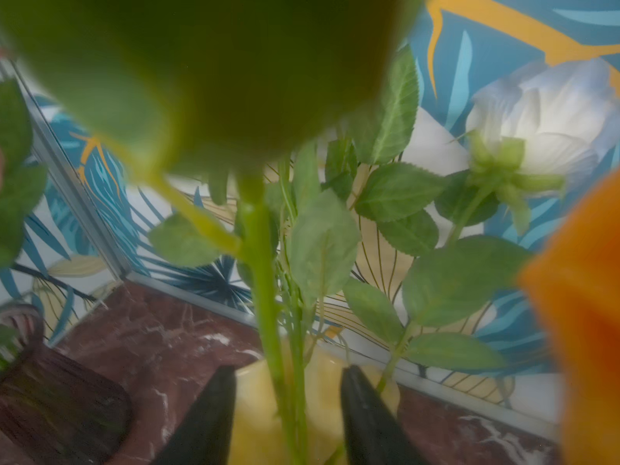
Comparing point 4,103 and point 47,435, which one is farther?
point 47,435

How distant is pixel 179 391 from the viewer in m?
0.394

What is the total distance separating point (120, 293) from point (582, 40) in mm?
727

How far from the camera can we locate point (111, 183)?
440 millimetres

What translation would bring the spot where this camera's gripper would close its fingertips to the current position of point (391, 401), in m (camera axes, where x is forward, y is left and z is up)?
(0.100, -0.066, -0.064)

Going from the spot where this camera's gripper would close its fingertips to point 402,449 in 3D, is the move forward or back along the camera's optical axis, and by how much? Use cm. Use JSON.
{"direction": "back", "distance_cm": 3.4}

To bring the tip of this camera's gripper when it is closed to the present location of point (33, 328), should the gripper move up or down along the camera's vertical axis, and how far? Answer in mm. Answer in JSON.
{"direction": "down", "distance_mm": 39}

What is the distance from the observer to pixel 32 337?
0.227 metres

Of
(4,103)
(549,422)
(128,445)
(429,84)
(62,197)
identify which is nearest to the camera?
(4,103)

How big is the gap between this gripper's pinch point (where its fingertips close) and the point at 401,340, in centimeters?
10.6

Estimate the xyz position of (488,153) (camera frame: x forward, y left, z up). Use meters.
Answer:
(0.168, -0.106, 0.044)

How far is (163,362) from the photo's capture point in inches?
16.76

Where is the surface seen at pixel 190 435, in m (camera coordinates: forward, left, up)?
(0.062, 0.029, -0.046)

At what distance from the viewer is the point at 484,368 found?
168 millimetres

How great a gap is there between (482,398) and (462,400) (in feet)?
0.095

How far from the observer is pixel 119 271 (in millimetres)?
579

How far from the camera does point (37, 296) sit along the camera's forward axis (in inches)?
18.08

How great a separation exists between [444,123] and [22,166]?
0.313m

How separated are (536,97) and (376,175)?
0.086 metres

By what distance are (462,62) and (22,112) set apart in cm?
29.7

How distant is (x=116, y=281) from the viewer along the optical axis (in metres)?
0.558

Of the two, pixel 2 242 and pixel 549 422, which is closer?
pixel 2 242

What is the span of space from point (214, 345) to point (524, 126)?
478 mm

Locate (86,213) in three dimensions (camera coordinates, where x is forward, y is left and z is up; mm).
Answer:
(494, 460, 37)

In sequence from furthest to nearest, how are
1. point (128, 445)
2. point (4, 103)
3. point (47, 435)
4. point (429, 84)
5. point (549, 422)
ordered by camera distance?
1. point (549, 422)
2. point (128, 445)
3. point (47, 435)
4. point (429, 84)
5. point (4, 103)

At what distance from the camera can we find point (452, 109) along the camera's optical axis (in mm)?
232

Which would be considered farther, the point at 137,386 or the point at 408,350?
the point at 137,386
